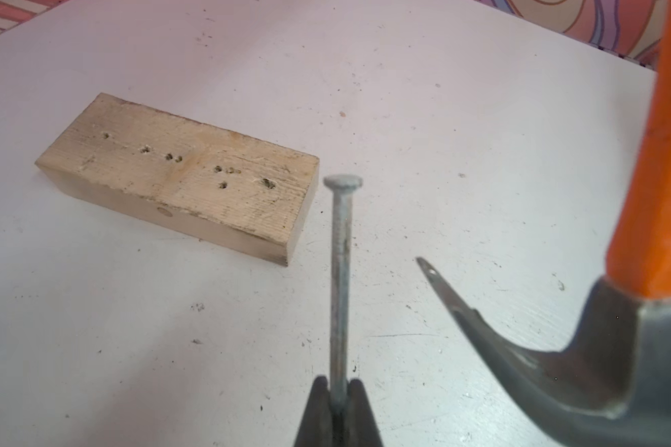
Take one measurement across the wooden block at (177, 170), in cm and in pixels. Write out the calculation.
Actual size ≈ 8.6 cm
Endpoints: (160, 226), (194, 120)
Apparent size = sqrt((194 - 160)^2 + (226 - 120)^2) = 111 px
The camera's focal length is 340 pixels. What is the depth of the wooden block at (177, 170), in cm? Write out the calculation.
Distance = focal length * actual size / apparent size = 340 * 8.6 / 111 = 26.3 cm
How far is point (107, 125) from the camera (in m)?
0.28
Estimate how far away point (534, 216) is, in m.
0.31
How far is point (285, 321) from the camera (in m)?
0.25
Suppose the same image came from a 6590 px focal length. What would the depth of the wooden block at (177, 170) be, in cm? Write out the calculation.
Distance = focal length * actual size / apparent size = 6590 * 8.6 / 111 = 510.6 cm
